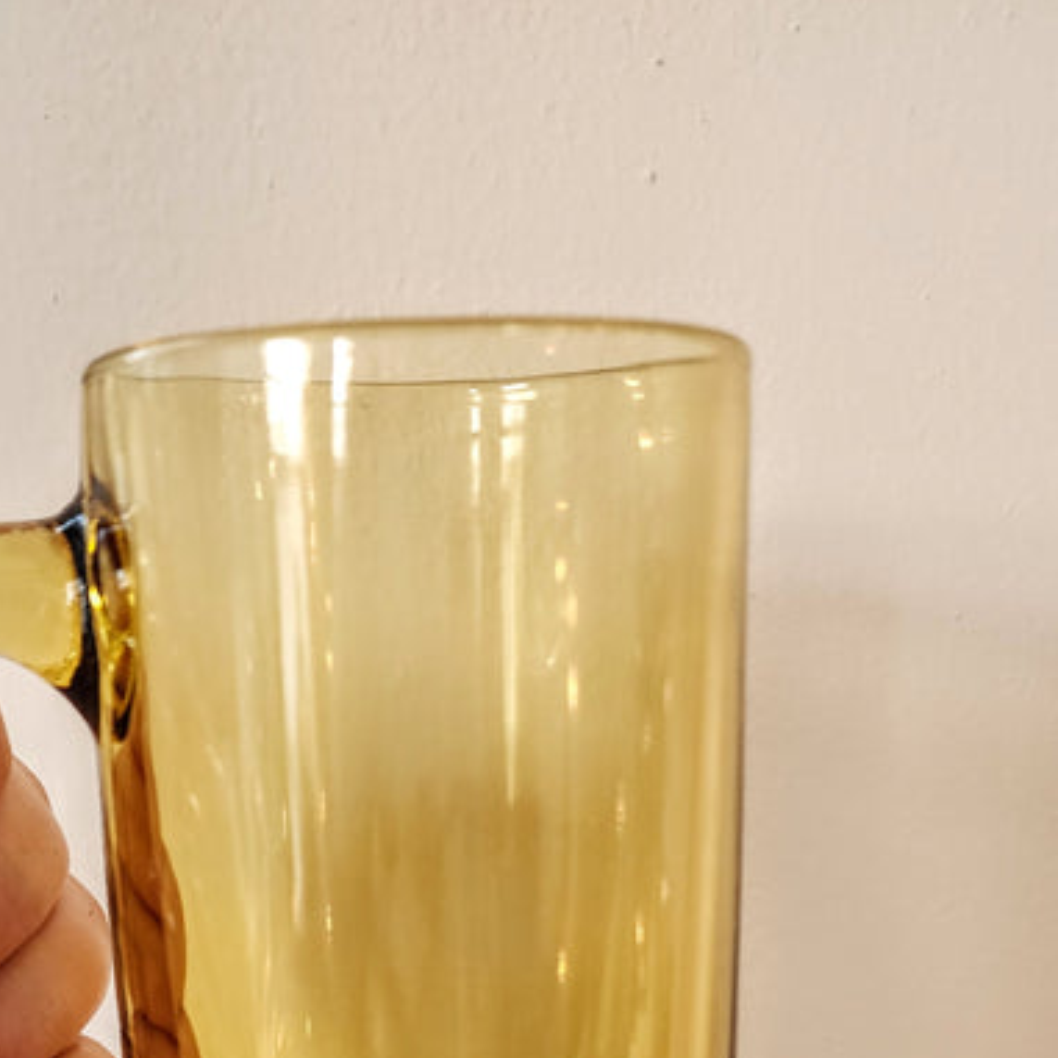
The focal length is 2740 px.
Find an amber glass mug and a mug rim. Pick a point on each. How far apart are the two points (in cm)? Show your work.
Amber glass mug: at (379, 920), depth ≈ 30.9 cm
Mug rim: at (423, 351), depth ≈ 30.5 cm
Offset across the image ≈ 6.4 cm
Depth offset = 30.9 - 30.5 = 0.4 cm
Straight-line distance = sqrt(offset across the image^2 + depth offset^2) = sqrt(6.4^2 + 0.4^2) = 6.4 cm
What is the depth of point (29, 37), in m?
0.37
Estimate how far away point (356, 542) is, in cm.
29.7
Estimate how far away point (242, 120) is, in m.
0.37
